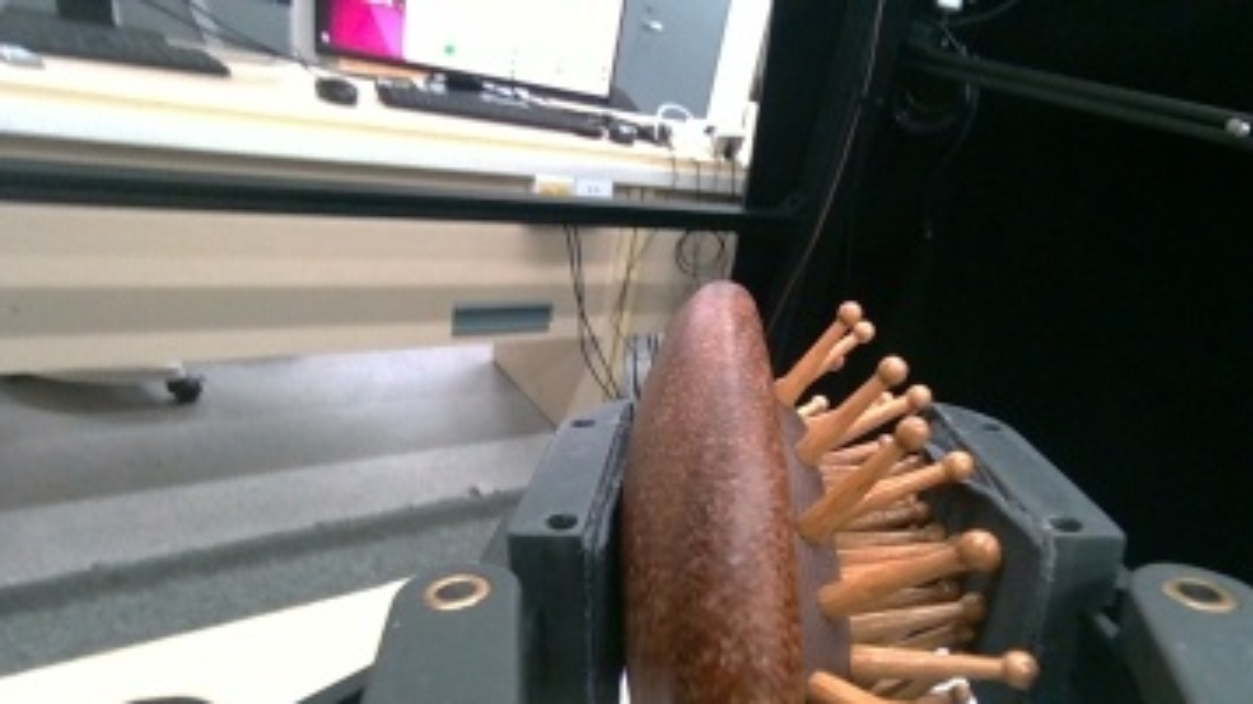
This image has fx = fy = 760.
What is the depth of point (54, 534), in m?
1.305
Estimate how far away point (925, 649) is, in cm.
9.1
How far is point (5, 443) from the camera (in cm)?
147.4
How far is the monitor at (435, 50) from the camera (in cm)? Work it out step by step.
Real size ≈ 60.7 cm
Edge pixels: (320, 50), (614, 50)
Apparent size = 614 - 320 = 294 px
Distance from the camera = focal length × real size / apparent size = 760 × 60.7 / 294 = 156.9 cm
